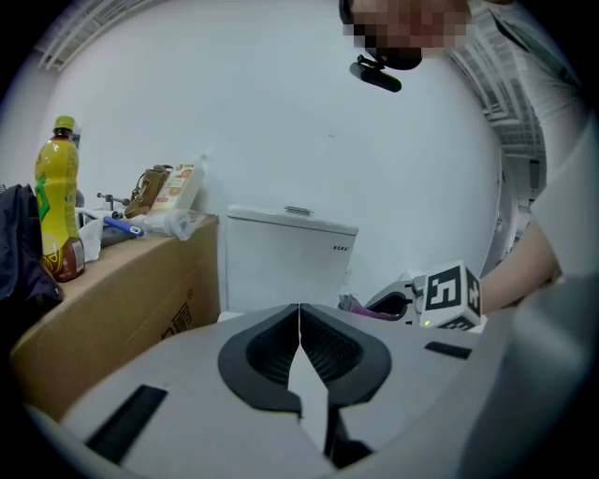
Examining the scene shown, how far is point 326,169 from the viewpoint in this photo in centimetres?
52.0

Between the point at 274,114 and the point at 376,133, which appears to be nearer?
the point at 274,114

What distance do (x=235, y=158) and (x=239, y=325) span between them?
0.560m

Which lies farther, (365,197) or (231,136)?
(365,197)

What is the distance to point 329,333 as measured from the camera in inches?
2.83

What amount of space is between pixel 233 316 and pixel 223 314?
0.093 ft

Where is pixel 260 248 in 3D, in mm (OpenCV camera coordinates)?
(-97, 25, 348)

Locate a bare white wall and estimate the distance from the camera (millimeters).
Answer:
[281,112], 439 millimeters

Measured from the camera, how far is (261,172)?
48.9 cm

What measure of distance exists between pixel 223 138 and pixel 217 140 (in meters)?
0.023

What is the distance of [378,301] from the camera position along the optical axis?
23.5cm

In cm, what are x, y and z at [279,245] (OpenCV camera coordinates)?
(-5.0, 1.8, 35.2)

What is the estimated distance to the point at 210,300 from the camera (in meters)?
0.474

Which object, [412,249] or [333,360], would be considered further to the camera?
[412,249]

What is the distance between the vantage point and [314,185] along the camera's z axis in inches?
20.83

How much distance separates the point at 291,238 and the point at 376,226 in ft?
1.528

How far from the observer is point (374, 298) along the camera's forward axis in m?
0.246

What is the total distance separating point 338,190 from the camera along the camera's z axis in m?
0.547
